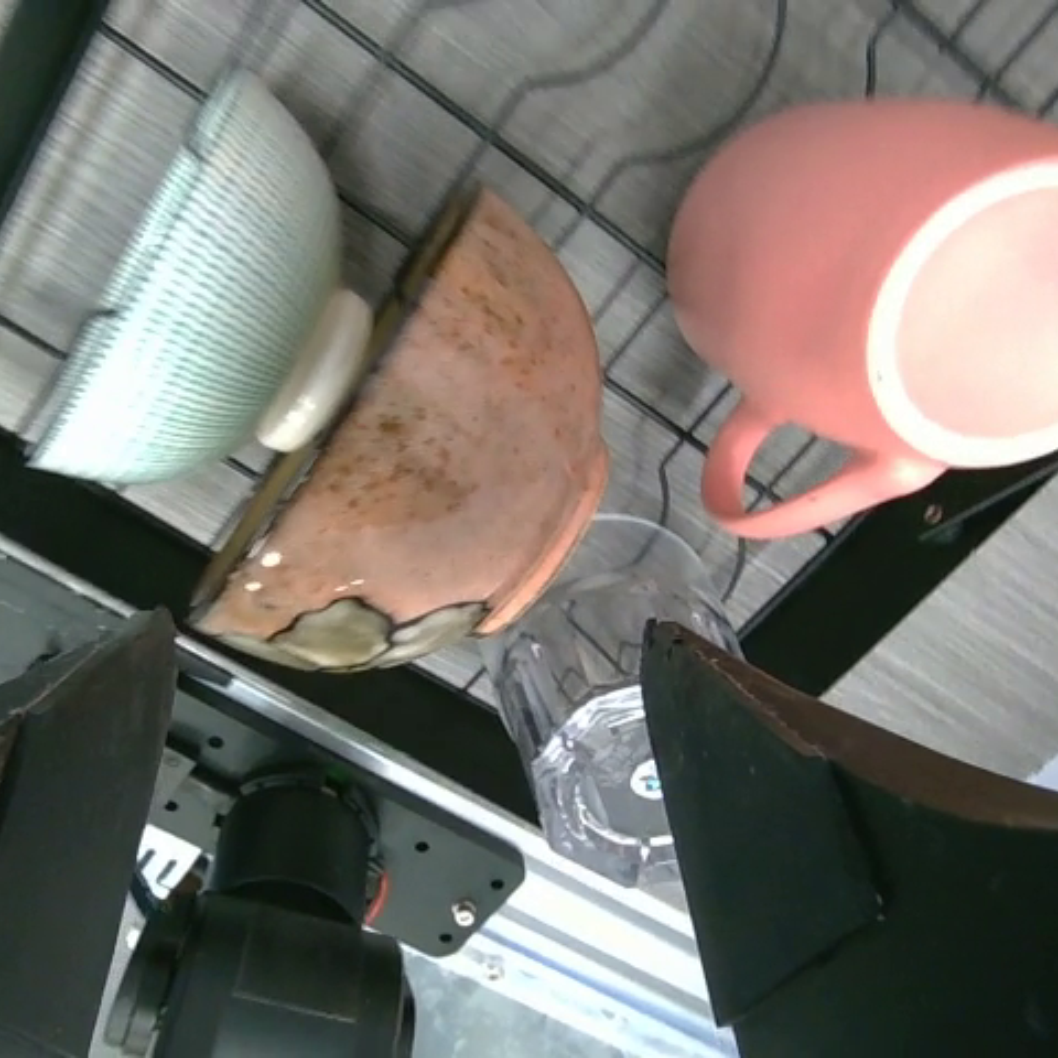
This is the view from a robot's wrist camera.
If you measured straight from the dish rack at pixel <583, 109> to the brown speckled dish at pixel <406, 534> with a ruler, what would you get? In meters, please. Tell me briefly. About 0.160 m, straight-line.
Estimate depth: the dish rack. In meters, please. Tell me briefly. Roughly 0.256 m.
Along the viewing direction, how far away is the pink mug? In meters, please. Tell me briefly. Approximately 0.161 m.
I need the length of the brown speckled dish. In meters, please. Tell me briefly. About 0.104 m.
